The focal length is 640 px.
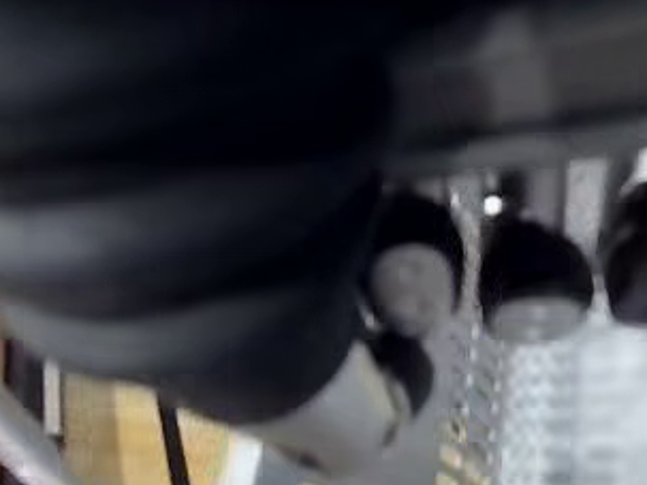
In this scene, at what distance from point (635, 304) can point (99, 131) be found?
0.08 m

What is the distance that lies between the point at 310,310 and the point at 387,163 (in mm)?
18

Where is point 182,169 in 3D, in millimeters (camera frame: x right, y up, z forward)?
(-11, 6, 55)

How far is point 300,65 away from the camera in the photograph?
54 millimetres

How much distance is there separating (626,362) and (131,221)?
30.9 centimetres

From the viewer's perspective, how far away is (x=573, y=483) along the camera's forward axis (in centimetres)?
28.9

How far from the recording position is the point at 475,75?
0.208ft

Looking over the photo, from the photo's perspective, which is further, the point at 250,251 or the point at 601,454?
the point at 601,454

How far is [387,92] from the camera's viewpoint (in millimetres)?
64

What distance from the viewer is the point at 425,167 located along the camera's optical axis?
0.07m

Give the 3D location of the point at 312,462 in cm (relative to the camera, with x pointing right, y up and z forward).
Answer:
(-0.2, -3.5, 10.0)

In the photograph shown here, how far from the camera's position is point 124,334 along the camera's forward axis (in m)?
0.06

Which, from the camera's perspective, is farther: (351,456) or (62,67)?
(351,456)

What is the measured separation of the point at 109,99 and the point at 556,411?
0.31m

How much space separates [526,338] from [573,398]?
0.24 m

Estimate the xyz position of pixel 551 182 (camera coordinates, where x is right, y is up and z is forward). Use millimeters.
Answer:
(36, 9, 99)

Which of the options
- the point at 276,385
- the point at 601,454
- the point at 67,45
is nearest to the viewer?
the point at 67,45

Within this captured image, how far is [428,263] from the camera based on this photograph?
95 mm

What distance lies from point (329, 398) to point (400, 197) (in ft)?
0.10

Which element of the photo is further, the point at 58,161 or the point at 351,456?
the point at 351,456

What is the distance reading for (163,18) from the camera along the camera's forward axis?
0.05 meters

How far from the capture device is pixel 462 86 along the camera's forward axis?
0.211ft

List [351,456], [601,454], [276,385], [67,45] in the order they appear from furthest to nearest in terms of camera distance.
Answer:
[601,454]
[351,456]
[276,385]
[67,45]
